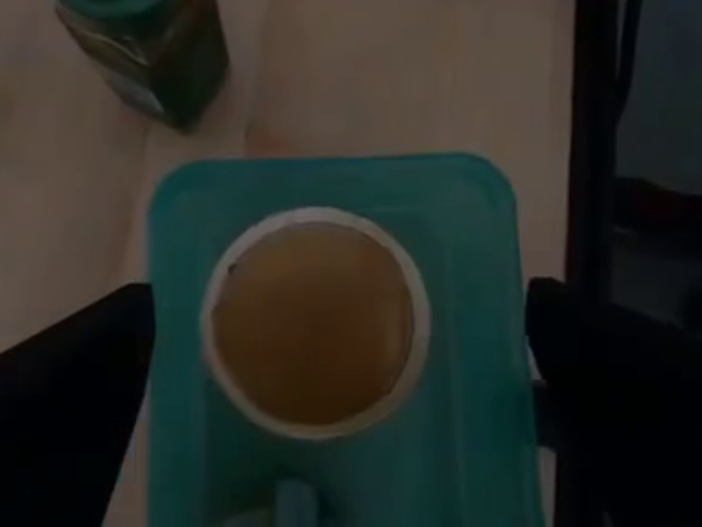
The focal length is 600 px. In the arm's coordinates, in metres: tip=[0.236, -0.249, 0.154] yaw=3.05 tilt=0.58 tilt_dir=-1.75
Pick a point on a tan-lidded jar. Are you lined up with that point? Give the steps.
Tan-lidded jar: pixel (312, 323)
Going straight down, the gripper lands at: (315, 315)
Error right in the picture: about -0.001 m
Error up in the picture: about -0.002 m
Picture right, in the arm's axes = (cos(yaw), sin(yaw)) = (cos(3.05), sin(3.05)) = (-0.996, 0.091)
Picture up, in the arm's axes = (-sin(yaw), cos(yaw)) = (-0.091, -0.996)
Move = error right * picture right + error up * picture up = -0.001 * (-0.996, 0.091) + (-0.002) * (-0.091, -0.996) = (0.001, 0.002) m
Goal = tip + move = (0.236, -0.249) + (0.001, 0.002) = (0.237, -0.247) m
Distance to move = sqrt(0.001^2 + 0.002^2) = 0.002 m
Lined up (within 0.02 m)? 0.002 < 0.02, so yes
